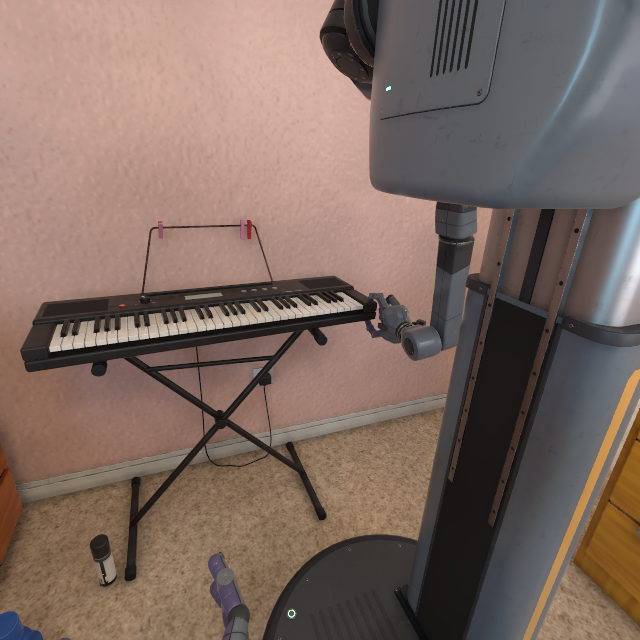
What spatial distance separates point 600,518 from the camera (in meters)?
1.14

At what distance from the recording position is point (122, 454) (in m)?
1.46

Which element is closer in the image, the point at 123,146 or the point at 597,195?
the point at 597,195

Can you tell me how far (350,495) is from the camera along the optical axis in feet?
4.82

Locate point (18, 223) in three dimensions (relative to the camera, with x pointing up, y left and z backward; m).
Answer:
(0.273, 0.853, -1.076)

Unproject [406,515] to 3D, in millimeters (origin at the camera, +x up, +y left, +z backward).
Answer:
(-717, -317, -1396)

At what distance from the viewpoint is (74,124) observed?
40.99 inches

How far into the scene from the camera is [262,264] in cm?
138.5

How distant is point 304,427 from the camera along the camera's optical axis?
1.74 metres

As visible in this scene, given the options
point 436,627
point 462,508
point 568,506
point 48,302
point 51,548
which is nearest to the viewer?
point 568,506

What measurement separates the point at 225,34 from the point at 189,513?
5.086 ft

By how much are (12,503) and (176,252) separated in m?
0.98

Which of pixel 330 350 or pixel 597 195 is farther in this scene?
pixel 330 350

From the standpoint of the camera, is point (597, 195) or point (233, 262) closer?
point (597, 195)

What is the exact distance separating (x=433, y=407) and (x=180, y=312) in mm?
1451

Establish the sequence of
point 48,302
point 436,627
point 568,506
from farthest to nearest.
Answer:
point 48,302
point 436,627
point 568,506

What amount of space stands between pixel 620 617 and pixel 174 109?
196.8 centimetres

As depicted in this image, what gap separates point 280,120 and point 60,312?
867 millimetres

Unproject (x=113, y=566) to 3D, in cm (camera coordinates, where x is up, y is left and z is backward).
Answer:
(-72.6, 60.8, -112.1)

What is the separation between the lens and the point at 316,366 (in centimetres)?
164.3

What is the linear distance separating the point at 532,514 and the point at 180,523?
1204 millimetres

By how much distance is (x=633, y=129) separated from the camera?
0.27m

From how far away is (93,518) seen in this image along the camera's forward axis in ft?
4.36
